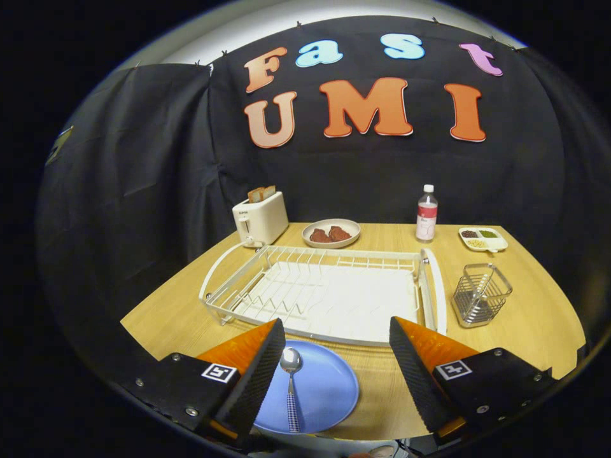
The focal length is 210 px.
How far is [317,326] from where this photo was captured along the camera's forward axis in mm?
313

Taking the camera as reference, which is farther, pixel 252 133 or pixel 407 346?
pixel 252 133

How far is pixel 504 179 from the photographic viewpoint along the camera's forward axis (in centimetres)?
49.4

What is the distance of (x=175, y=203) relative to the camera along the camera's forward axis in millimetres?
804

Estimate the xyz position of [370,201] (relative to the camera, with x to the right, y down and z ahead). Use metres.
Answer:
(0.250, -0.123, 0.775)

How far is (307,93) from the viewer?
68.2 cm

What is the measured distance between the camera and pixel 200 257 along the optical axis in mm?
658

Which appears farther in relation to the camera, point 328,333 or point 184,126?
point 184,126

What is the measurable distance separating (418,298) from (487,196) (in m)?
0.61

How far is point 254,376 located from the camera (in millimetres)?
74

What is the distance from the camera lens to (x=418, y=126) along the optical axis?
1.902ft

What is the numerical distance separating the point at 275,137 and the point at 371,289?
2.570ft

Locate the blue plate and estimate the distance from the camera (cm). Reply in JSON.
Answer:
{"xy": [323, 388], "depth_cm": 18.6}

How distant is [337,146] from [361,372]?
2.593 ft

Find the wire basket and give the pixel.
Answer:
[480,294]

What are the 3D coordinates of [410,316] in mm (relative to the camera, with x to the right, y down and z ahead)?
(174, 170, 290)

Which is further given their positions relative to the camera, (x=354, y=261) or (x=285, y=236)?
(x=285, y=236)

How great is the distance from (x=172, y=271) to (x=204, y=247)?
0.21 meters

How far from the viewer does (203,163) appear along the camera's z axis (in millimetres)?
877
